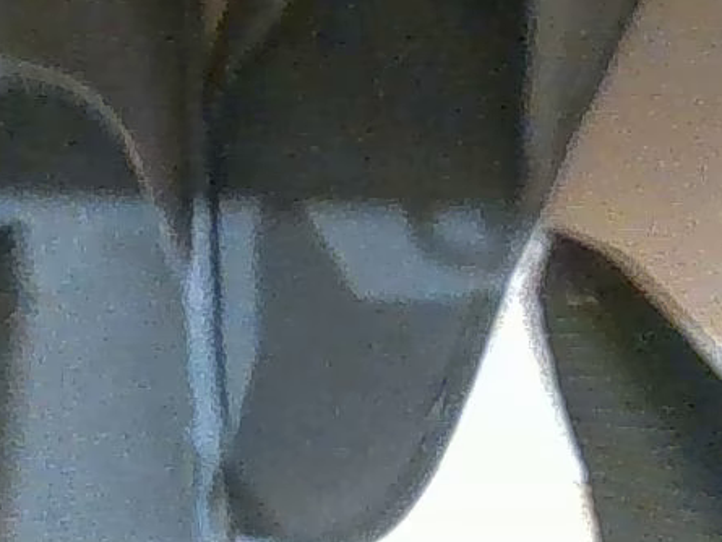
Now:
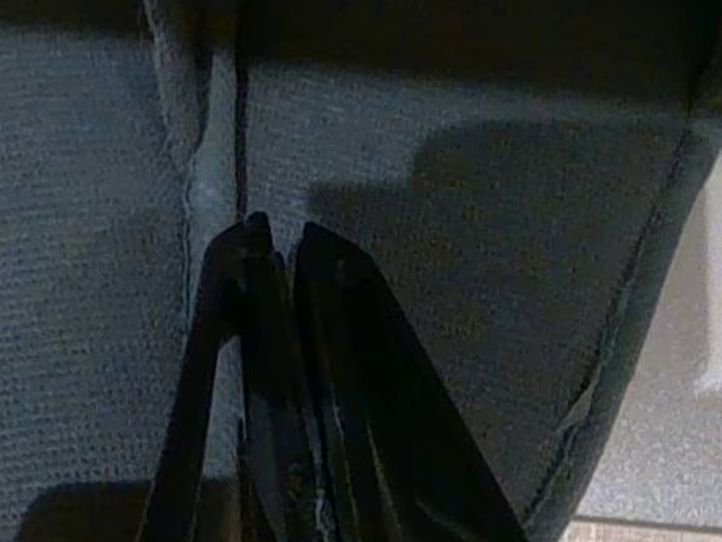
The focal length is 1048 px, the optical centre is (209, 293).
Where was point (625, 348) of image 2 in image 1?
[463, 386]
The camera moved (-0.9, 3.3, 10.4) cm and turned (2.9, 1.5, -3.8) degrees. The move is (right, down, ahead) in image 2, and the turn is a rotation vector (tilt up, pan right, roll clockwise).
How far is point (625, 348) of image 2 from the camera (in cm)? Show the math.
Match in image 1: (463, 386)
Lens distortion: small
With the camera's turn undone = (463, 386) rotated by (-2.9, -1.5, 3.8) degrees = (427, 455)
Shift in x = 427 − 625 = -198 px
Pixels from centre = 427 − 209 = 218 px
Depth = (focal length × move right − pixels from centre × move ahead) ÷ shift = (1048 × (-0.9) − 218 × 10.4) ÷ (-198) = (-943.2 − 2267.2) ÷ (-198) = -3210.4 ÷ (-198) = 16.2 cm
